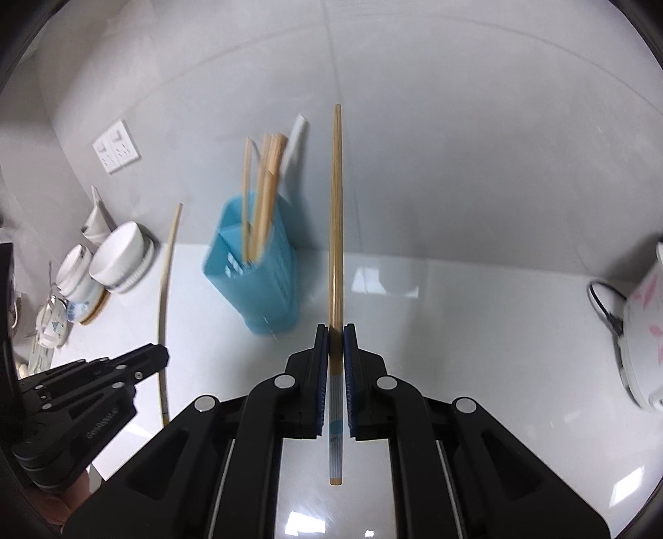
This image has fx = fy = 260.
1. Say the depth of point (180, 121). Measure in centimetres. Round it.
Approximately 27 cm
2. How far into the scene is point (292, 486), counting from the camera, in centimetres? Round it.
Approximately 21 cm
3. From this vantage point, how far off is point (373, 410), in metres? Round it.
Approximately 0.07 m
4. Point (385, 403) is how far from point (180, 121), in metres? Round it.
Approximately 0.40 m
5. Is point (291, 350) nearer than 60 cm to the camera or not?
Yes
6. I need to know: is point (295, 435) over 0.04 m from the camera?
Yes
